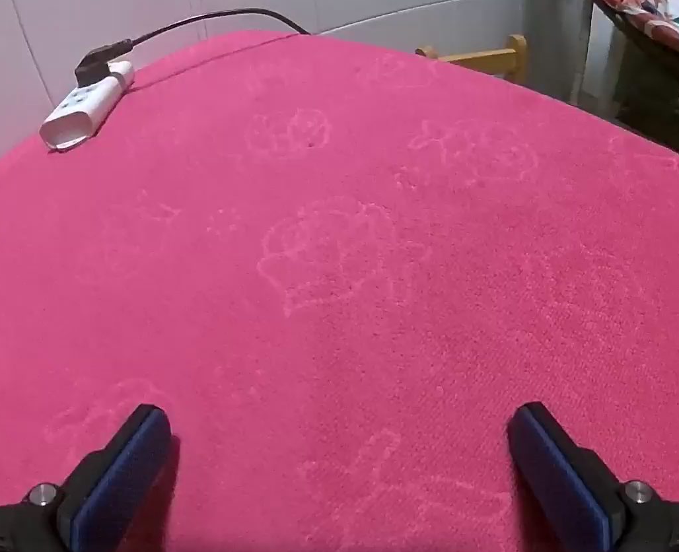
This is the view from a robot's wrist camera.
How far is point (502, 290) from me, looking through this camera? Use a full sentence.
The distance from the camera to point (502, 290) is 5.5in.
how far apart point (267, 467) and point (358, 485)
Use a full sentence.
The distance from point (267, 467) to point (358, 485) is 1.1in.
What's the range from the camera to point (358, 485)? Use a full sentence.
The distance between the lens and point (358, 485) is 4.1in.
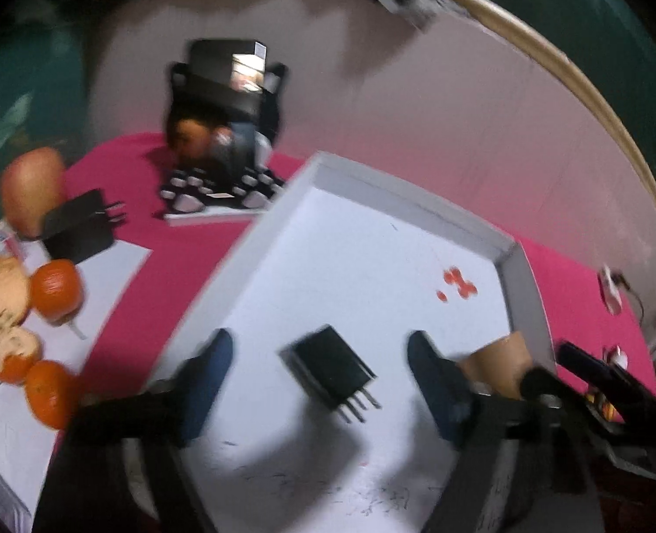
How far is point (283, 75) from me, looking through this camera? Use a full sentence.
The distance from the camera to point (283, 75) is 8.4in.
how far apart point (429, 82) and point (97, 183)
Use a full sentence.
The distance from point (429, 82) to point (97, 183) is 15.5in.
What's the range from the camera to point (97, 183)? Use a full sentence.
The distance between the lens and point (97, 183) is 8.2in.
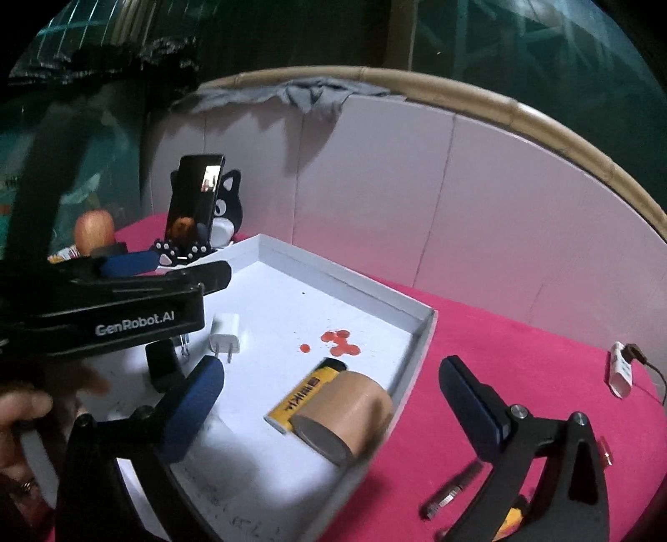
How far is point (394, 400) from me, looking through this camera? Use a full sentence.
The distance from the camera to point (394, 400) is 7.3in.
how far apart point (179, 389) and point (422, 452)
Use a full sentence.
The distance from point (179, 389) to point (422, 452) is 7.1in.
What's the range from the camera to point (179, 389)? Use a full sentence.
The distance between the lens and point (179, 389) is 3.0in.
